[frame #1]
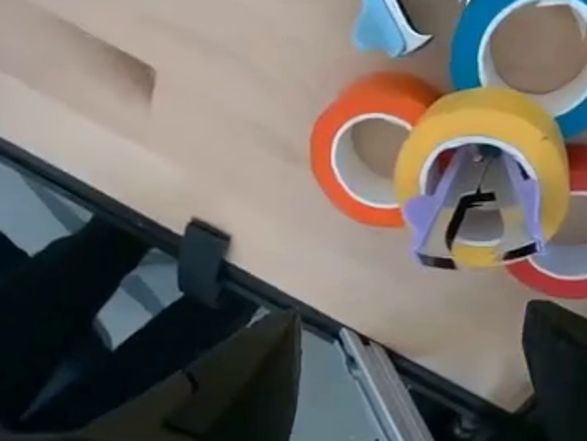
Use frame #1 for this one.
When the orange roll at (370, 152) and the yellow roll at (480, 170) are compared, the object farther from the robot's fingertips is the orange roll.
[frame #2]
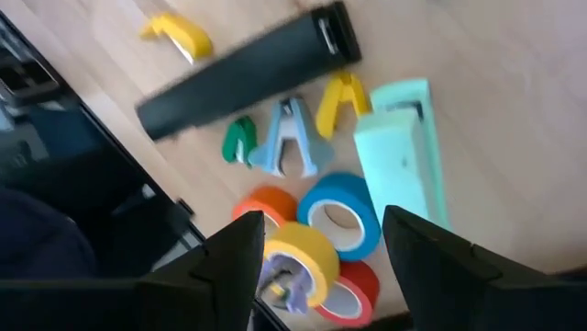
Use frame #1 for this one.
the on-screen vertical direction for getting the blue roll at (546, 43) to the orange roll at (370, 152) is down
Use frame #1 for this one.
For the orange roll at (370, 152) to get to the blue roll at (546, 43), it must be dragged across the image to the right.
